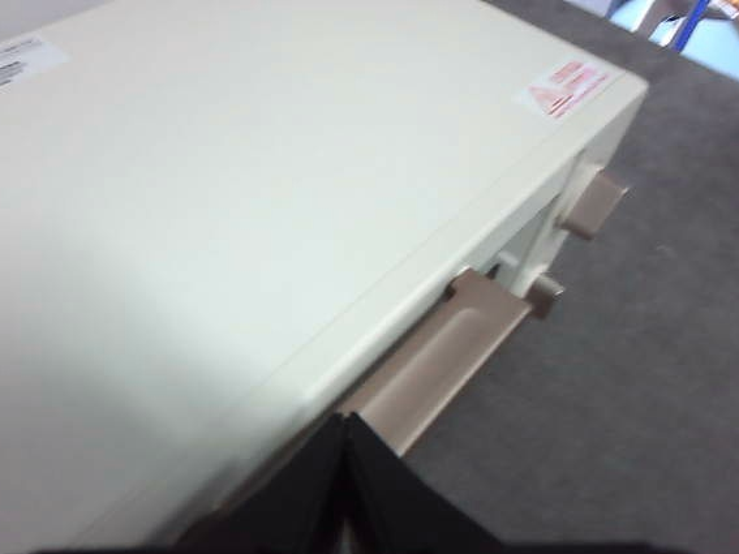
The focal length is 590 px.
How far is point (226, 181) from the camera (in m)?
0.215
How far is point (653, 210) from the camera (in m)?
0.534
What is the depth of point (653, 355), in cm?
43.6
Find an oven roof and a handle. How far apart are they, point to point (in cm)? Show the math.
Oven roof: pixel (243, 196), depth ≈ 21.1 cm
Handle: pixel (432, 372), depth ≈ 19.2 cm
Offset across the image ≈ 8.9 cm
Depth offset = 21.1 - 19.2 = 1.9 cm
Distance = √(offset across the image² + depth offset²) = √(8.9² + 1.9²) = 9.1 cm
